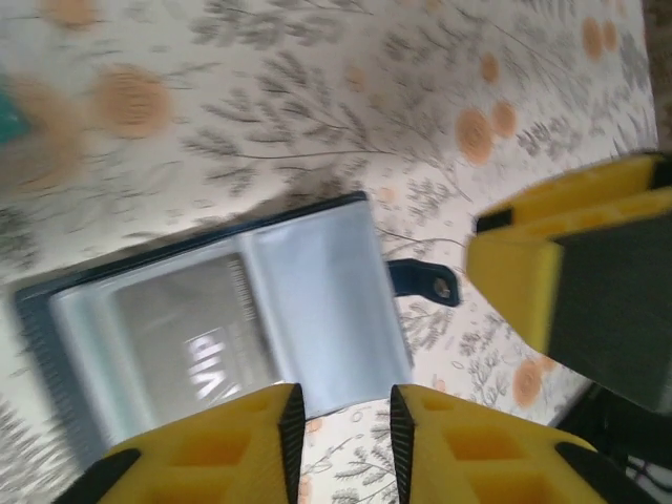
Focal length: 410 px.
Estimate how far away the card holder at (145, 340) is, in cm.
16.5
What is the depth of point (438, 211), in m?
0.269
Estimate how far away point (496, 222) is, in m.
0.158
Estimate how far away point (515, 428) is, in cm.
6.8
